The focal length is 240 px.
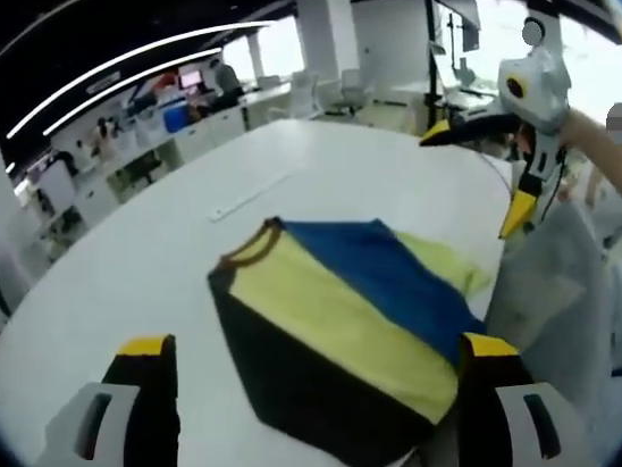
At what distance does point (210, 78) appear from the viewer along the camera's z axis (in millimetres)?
4283

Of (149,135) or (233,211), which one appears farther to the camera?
(149,135)

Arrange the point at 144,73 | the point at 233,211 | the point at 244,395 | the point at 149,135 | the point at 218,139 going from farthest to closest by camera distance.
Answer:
the point at 144,73, the point at 218,139, the point at 149,135, the point at 233,211, the point at 244,395

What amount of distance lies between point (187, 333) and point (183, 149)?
2.22m

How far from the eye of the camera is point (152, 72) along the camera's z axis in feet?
12.98

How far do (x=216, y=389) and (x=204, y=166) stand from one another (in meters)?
0.86

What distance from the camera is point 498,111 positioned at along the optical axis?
0.19m

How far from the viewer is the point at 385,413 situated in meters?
0.19

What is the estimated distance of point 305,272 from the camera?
385 mm

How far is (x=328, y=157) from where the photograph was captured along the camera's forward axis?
734 mm

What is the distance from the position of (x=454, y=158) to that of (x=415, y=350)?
24.63 inches

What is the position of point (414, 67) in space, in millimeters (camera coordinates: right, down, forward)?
(1935, -3128, 3432)

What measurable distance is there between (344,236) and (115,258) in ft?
2.06

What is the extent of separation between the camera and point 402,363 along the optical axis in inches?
9.51

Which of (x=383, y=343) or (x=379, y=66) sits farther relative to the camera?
(x=379, y=66)

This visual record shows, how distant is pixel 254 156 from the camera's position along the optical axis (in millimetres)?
858

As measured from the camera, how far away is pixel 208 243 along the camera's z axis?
490mm

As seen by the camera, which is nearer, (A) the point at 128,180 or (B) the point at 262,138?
(B) the point at 262,138

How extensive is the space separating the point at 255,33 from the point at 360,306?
6545mm

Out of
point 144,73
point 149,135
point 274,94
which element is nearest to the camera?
point 149,135

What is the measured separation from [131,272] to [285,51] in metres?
5.66

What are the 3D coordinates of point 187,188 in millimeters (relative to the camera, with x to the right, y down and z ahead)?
(-431, -159, 755)

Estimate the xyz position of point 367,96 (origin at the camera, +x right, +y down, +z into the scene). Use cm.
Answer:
(84.8, -209.9, 318.3)
